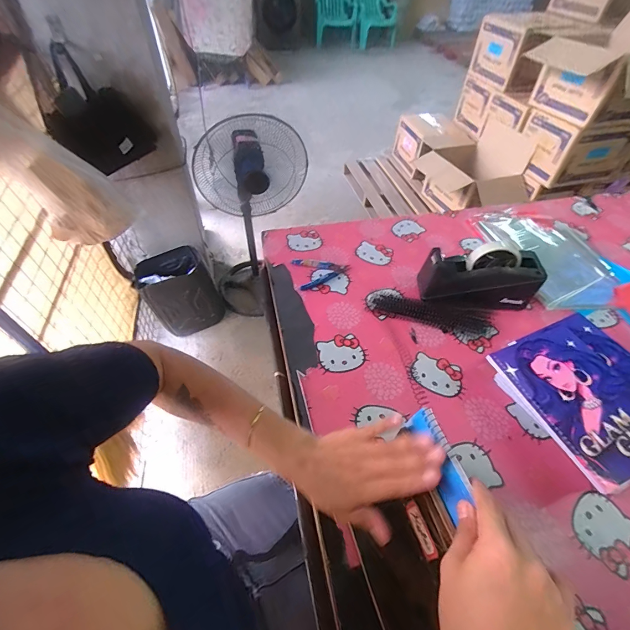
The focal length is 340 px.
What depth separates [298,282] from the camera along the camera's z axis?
2.256 feet

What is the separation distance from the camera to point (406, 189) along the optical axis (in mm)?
2548

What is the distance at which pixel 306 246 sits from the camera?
30.35 inches

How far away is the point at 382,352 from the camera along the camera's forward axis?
0.589 meters

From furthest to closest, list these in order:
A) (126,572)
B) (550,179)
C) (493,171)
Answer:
1. (493,171)
2. (550,179)
3. (126,572)

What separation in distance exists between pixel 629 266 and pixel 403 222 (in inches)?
20.29

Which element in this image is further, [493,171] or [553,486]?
[493,171]

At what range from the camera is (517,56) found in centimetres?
209.3

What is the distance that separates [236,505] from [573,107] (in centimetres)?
234.2

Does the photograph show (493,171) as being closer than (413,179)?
Yes

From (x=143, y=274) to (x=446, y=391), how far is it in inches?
59.58

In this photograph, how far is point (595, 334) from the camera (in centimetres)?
53.3

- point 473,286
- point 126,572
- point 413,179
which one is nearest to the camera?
point 126,572

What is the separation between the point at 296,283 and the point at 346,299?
0.108 meters

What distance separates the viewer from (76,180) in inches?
35.78

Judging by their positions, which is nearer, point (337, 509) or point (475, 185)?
point (337, 509)

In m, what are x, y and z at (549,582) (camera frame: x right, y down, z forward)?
(0.168, 0.191, 0.241)

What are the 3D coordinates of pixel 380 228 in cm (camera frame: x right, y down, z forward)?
(15.9, -21.1, 82.1)

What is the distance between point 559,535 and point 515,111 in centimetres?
249.0

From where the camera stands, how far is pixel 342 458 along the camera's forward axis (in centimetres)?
37.7

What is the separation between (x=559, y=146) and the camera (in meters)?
1.862

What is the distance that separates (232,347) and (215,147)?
0.872 m

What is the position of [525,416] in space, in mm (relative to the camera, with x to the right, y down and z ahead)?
(320, 155, 513)
